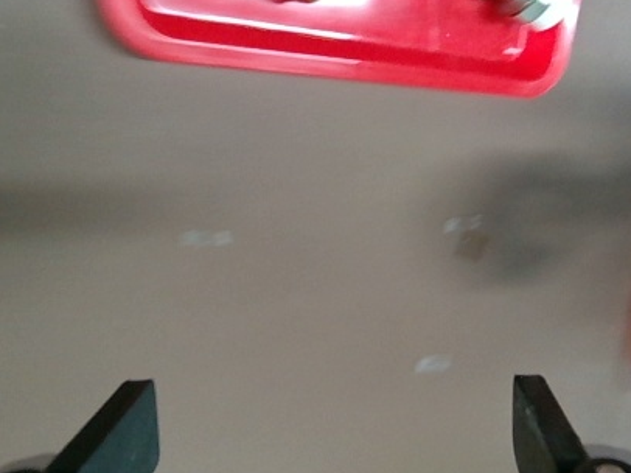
hand-frame displacement to the red tray at (x=179, y=2): 10.6cm left, 13.8cm up and 20.3cm forward
